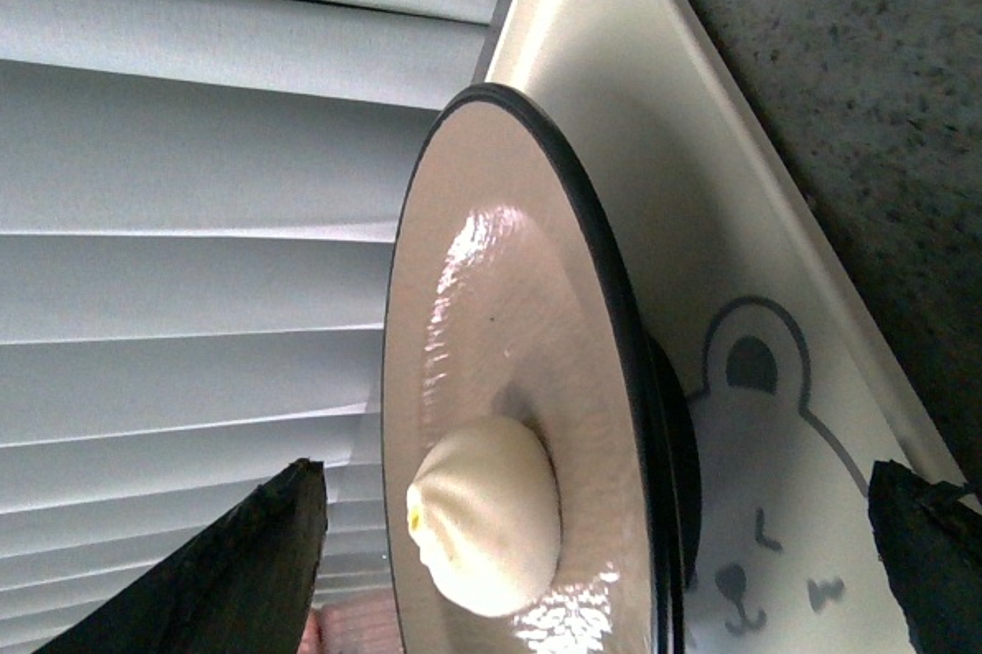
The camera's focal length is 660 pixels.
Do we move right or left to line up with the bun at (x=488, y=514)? Left, that's it.
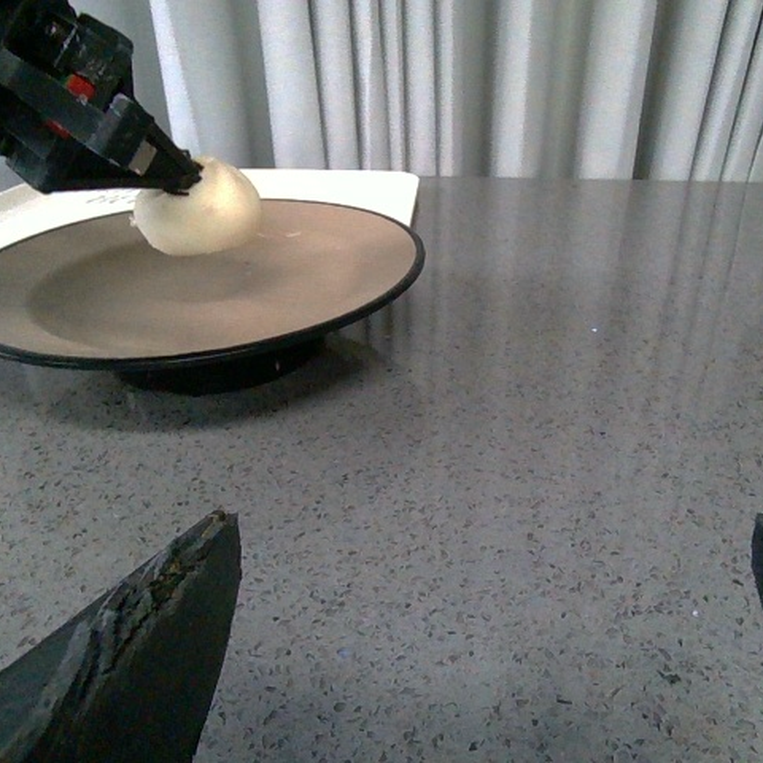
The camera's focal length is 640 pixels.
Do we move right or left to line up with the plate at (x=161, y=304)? Left, that's it.
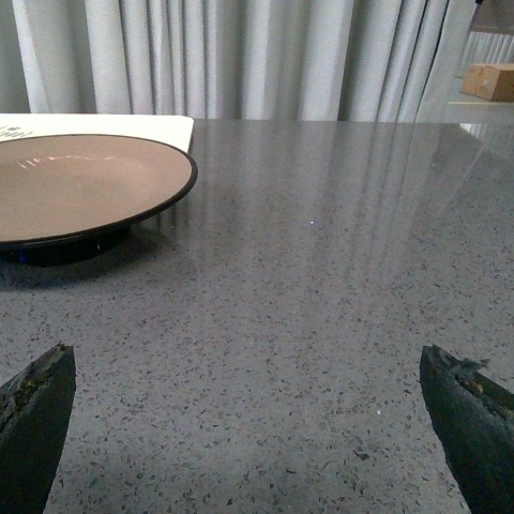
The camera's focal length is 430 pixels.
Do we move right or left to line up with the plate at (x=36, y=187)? Left, that's it.
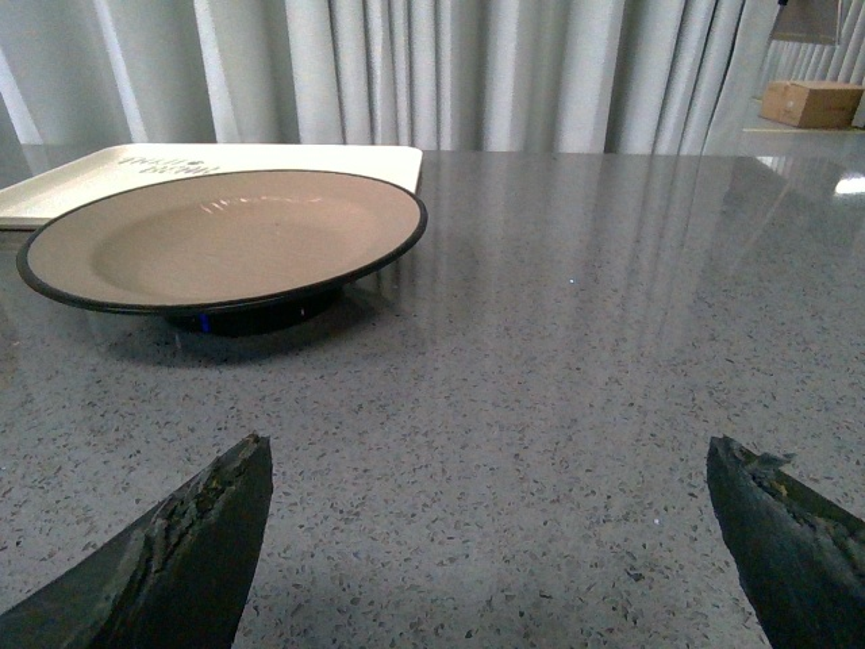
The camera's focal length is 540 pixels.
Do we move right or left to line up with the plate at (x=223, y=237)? Left, that's it.
